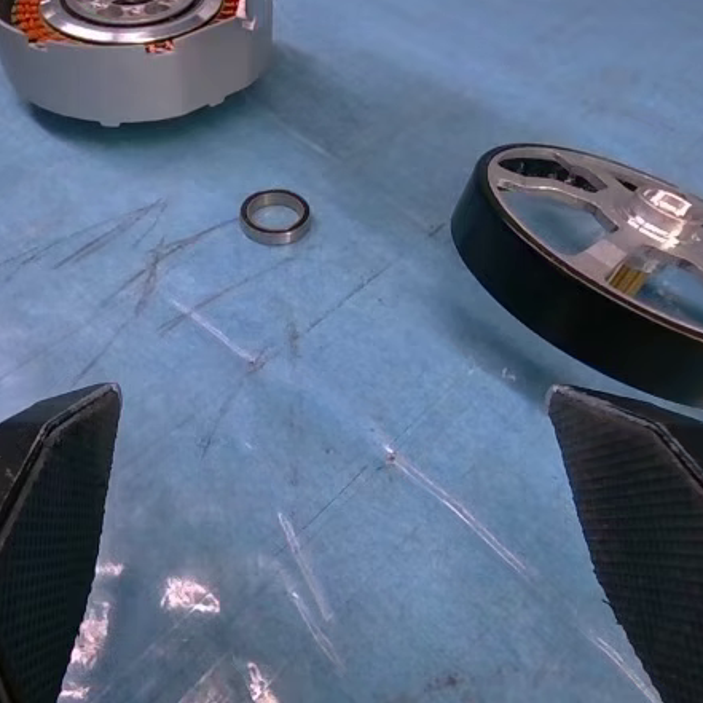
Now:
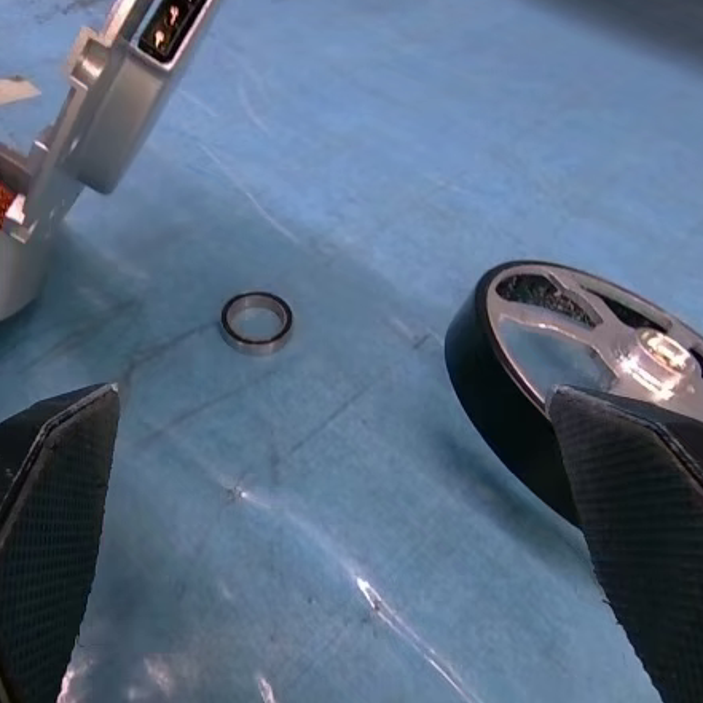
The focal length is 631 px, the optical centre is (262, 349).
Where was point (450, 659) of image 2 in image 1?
[462, 499]
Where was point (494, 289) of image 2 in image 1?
[497, 162]
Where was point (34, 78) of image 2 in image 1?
hidden
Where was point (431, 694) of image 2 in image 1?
[443, 528]
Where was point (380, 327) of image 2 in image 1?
[395, 218]
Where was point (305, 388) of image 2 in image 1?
[322, 272]
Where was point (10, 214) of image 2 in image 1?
moved
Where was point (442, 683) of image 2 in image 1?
[454, 519]
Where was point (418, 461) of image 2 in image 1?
[432, 332]
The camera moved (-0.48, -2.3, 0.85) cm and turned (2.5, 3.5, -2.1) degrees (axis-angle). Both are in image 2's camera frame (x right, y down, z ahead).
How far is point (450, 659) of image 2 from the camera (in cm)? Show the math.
In image 1: (462, 499)
Lens distortion: small
Without the rotation = (462, 499) rotated by (-2.5, -3.5, 2.1) degrees = (416, 532)
Disparity in y = 532 - 659 = -127 px
Pixels from centre = 532 - 349 = 183 px
Depth = (focal length · move down - pixels from centre · move ahead) / disparity = (631 · (-2.3) - 183 · 0.85) / (-127) = (-1451.3 - 155.55) / (-127) = -1606.85 / (-127) = 12.7 cm
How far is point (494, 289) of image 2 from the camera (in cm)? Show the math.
In image 1: (497, 162)
Lens distortion: small
Without the rotation = (497, 162) rotated by (-2.5, -3.5, 2.1) degrees = (458, 203)
Disparity in y = 203 - 289 = -86 px
Pixels from centre = 203 - 349 = -146 px
Depth = (focal length · move down - pixels from centre · move ahead) / disparity = (631 · (-2.3) - (-146) · 0.85) / (-86) = (-1451.3 - (-124.1)) / (-86) = -1327.2 / (-86) = 15.4 cm
